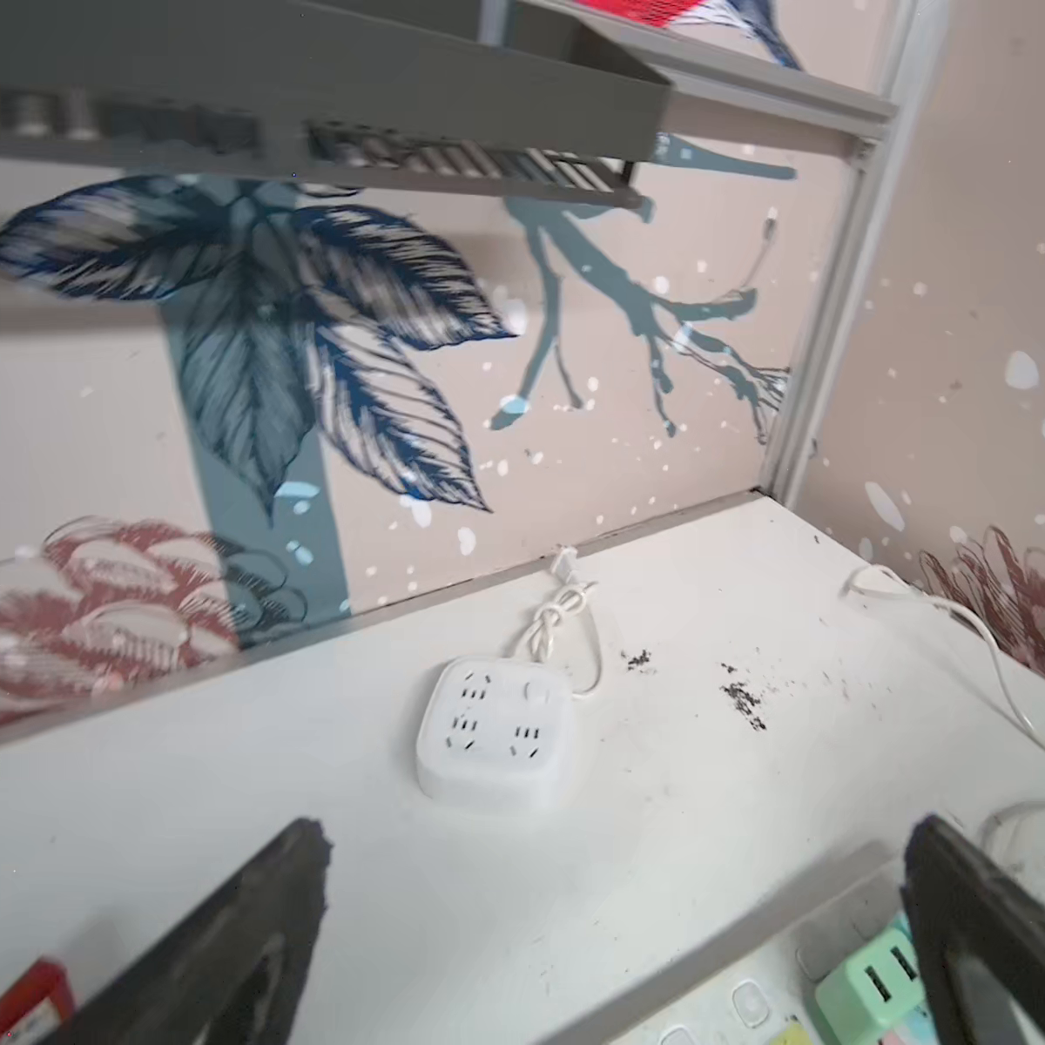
Is the green plug found to the left or right of the white power strip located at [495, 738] in this wrist-cam image?
=> right
In terms of distance from the camera, is the white power strip closer or farther than the green plug?
=> farther
Is the white power strip narrow enough to fit between gripper fingers opened all the way to 6.9 cm?
=> no
The white power strip remains still. In the picture, must the green plug travel down or up to get to it?
=> up
